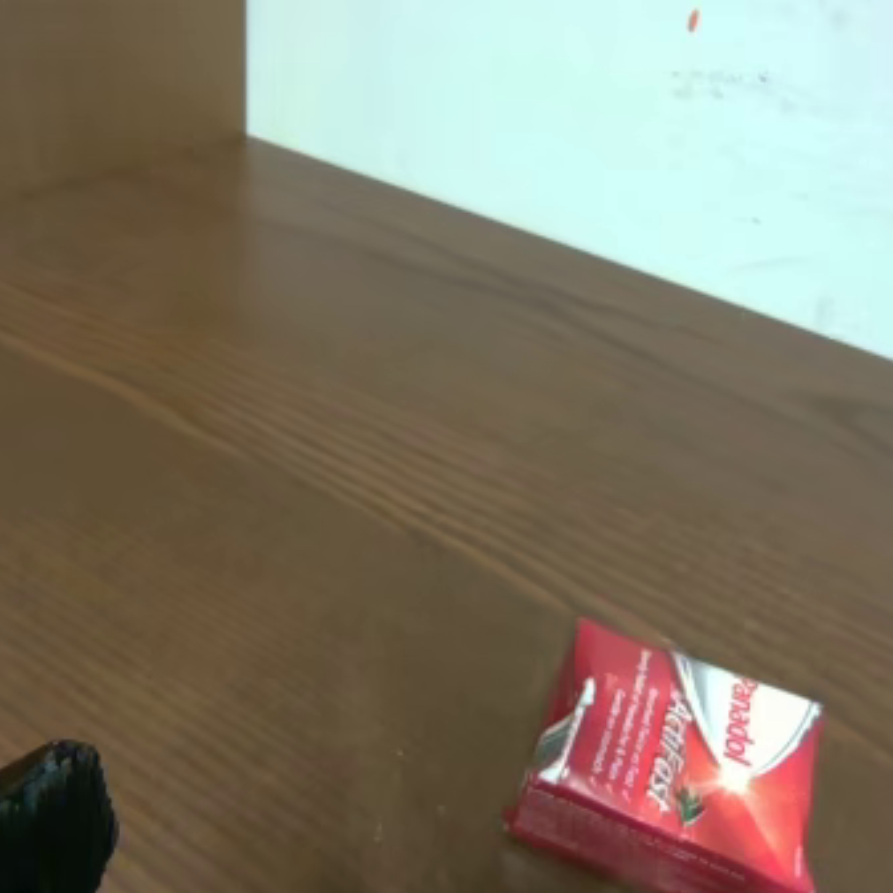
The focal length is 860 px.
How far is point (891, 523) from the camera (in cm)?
42.6
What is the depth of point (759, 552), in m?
0.391
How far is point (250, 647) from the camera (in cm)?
30.5
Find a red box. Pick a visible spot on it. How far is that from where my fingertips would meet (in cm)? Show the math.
Where the fingertips would meet: pixel (489, 782), depth ~ 9.5 cm
Red box: pixel (669, 780), depth ~ 24.8 cm
Ahead = object depth - fingertip depth = 24.8 - 9.5 = 15.3 cm
Right of the fingertips ~ 5.0 cm
Down from the fingertips ~ 5.3 cm
Distance = sqrt(ahead**2 + right**2 + down**2) = sqrt(15.3**2 + 5.0**2 + 5.3**2) = 16.9 cm
